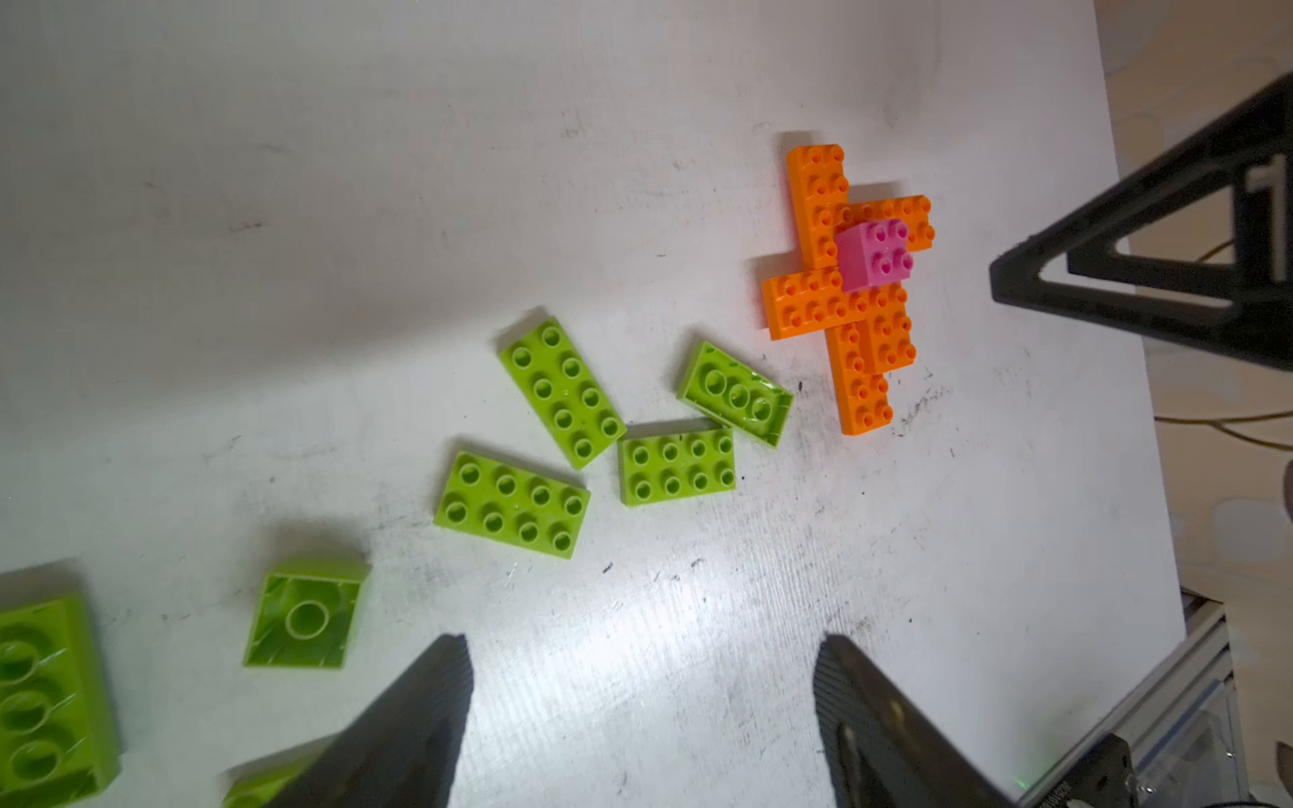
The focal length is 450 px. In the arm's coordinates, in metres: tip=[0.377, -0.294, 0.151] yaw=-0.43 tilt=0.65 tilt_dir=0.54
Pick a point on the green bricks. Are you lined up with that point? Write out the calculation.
Green bricks: at (514, 505)
Where the gripper would land if lowered straight down: (540, 536)
Error right in the image ≈ -0.010 m
Error up in the image ≈ 0.013 m
Image right, in the arm's axes = (cos(yaw), sin(yaw)) = (cos(-0.43), sin(-0.43)) = (0.909, -0.417)
Image up, in the arm's axes = (-sin(yaw), cos(yaw)) = (0.417, 0.909)
Move = error right · image right + error up · image up = -0.010 · (0.909, -0.417) + 0.013 · (0.417, 0.909) = (-0.004, 0.016) m
Target = tip + move = (0.377, -0.294) + (-0.004, 0.016) = (0.373, -0.278) m
Distance to move = √((-0.004)² + 0.016²) = 0.016 m
Lined up (within 0.02 m)? 0.016 < 0.02, so yes
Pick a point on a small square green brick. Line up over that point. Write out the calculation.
Small square green brick: at (306, 616)
Where the gripper would land if lowered straight down: (540, 536)
Error right in the image ≈ -0.086 m
Error up in the image ≈ -0.019 m
Image right, in the arm's axes = (cos(yaw), sin(yaw)) = (cos(-0.43), sin(-0.43)) = (0.909, -0.417)
Image up, in the arm's axes = (-sin(yaw), cos(yaw)) = (0.417, 0.909)
Move = error right · image right + error up · image up = -0.086 · (0.909, -0.417) + (-0.019) · (0.417, 0.909) = (-0.086, 0.019) m
Target = tip + move = (0.377, -0.294) + (-0.086, 0.019) = (0.291, -0.275) m
Distance to move = √((-0.086)² + 0.019²) = 0.088 m
Already lined up (within 0.02 m)? 0.088 ≥ 0.02, so no
